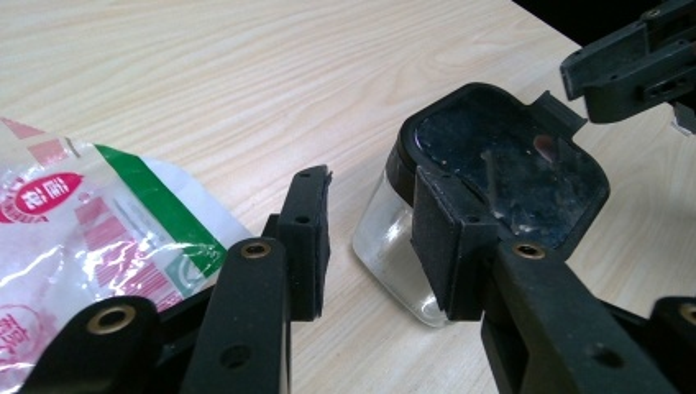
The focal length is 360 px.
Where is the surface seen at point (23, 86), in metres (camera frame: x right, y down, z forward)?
(-0.190, -0.065, 0.208)

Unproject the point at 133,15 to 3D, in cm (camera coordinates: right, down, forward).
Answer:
(-16.1, -13.7, 26.6)

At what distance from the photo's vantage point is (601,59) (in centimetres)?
18.3

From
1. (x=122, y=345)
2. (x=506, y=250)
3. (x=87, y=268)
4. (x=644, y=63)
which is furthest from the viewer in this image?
(x=644, y=63)

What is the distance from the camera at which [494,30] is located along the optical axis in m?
0.39

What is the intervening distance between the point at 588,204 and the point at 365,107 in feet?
0.56

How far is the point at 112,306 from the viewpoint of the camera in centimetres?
6.1

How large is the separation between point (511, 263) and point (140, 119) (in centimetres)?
22.3

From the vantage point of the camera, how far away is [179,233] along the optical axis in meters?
0.14

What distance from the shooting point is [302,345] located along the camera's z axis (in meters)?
0.16

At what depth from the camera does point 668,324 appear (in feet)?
0.19

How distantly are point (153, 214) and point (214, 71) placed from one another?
0.493 feet

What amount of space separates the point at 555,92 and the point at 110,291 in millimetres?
387

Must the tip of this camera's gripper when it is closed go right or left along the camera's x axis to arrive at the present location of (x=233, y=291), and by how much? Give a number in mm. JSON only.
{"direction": "left", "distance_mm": 30}

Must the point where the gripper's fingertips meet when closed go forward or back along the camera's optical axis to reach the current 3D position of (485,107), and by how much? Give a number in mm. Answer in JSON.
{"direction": "forward", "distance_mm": 37}

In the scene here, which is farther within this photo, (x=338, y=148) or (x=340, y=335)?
(x=338, y=148)

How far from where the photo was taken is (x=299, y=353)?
0.532ft

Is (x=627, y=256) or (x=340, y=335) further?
(x=627, y=256)

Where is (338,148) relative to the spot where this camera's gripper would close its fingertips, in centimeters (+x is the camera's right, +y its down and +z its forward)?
(-1.6, -3.4, 12.6)

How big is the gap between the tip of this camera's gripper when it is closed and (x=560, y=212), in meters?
0.07

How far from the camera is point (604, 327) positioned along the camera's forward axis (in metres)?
0.05

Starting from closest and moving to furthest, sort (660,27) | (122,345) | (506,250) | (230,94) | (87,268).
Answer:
1. (122,345)
2. (506,250)
3. (87,268)
4. (660,27)
5. (230,94)

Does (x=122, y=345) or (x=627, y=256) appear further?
(x=627, y=256)

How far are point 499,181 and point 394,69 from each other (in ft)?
0.67

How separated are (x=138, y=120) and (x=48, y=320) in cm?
13.2

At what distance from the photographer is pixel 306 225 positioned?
8.0 cm

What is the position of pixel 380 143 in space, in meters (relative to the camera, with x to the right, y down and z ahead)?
(0.023, -0.038, 0.250)
